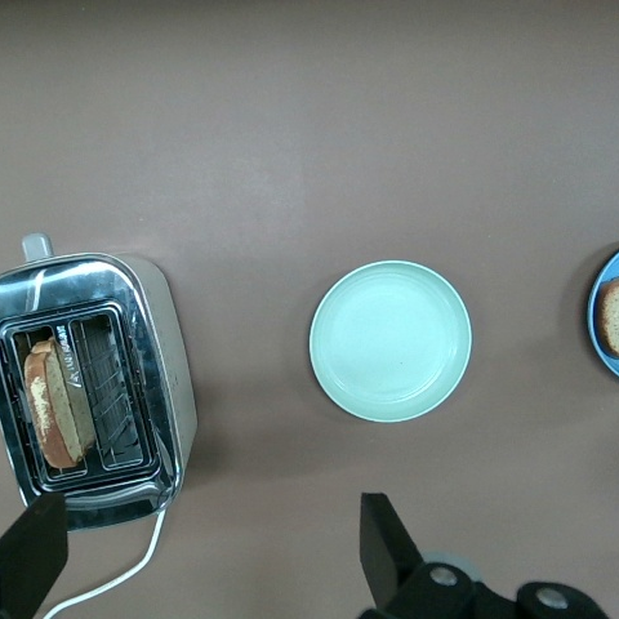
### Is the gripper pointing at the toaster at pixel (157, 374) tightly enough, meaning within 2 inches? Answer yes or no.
no

